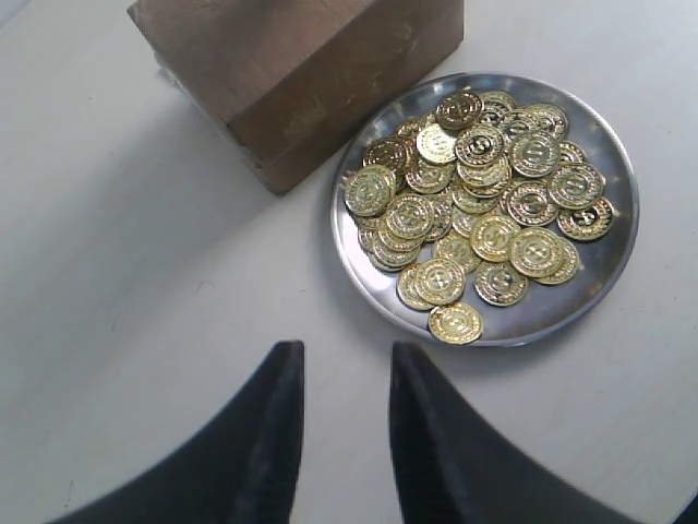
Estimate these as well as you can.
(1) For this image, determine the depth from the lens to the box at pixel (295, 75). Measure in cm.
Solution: approximately 32.5 centimetres
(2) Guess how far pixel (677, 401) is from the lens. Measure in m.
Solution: approximately 0.311 metres
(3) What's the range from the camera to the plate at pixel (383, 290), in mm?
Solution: approximately 365 millimetres
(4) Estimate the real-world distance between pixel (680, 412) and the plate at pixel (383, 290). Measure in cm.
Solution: approximately 18.5 centimetres
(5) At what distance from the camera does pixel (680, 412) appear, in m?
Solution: approximately 0.309 metres
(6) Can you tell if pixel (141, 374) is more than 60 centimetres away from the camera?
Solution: no
